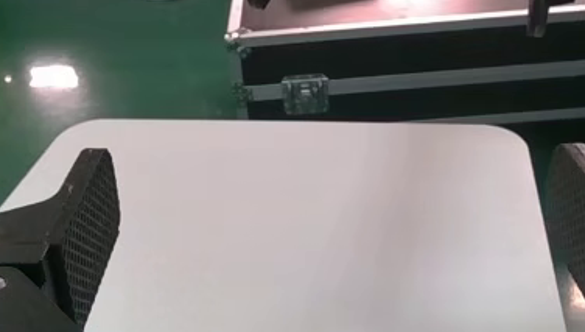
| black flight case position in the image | (481, 39) |
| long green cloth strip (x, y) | long green cloth strip not visible |
